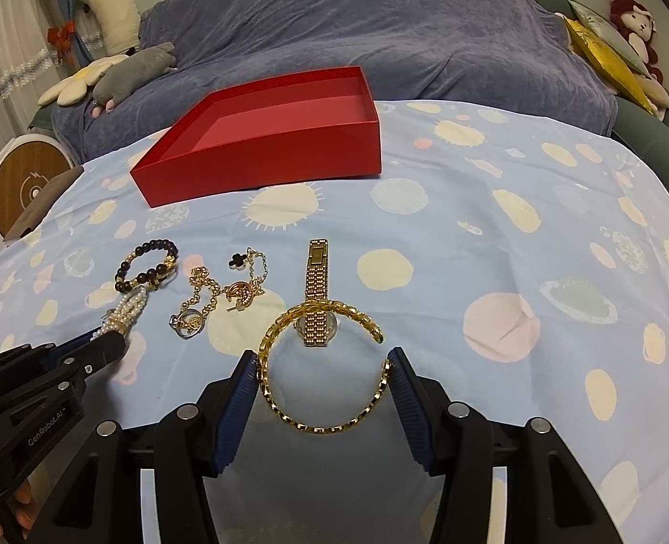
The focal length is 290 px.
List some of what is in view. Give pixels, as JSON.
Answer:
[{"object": "gold bangle", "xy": [321, 369]}]

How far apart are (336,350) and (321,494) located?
0.242 ft

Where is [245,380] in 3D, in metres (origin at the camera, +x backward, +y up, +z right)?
(-0.096, -0.039, -0.032)

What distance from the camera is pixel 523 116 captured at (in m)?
0.327

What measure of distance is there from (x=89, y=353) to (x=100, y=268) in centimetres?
13.2

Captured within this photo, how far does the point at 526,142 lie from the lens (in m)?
0.276

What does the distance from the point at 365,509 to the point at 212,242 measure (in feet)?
0.664

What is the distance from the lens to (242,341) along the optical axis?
156 millimetres

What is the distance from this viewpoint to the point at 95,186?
1.079 feet

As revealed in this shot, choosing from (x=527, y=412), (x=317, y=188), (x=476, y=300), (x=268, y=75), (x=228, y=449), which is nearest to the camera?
(x=228, y=449)

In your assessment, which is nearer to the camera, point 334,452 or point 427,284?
point 334,452

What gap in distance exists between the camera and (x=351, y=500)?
100 millimetres

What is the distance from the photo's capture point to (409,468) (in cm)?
10.7

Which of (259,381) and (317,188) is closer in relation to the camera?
(259,381)

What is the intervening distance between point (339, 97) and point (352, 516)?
45.7 cm

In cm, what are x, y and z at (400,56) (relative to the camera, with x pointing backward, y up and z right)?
(-64.1, 60.0, 19.1)

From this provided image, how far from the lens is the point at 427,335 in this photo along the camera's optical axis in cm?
14.8

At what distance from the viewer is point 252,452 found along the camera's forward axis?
117 mm
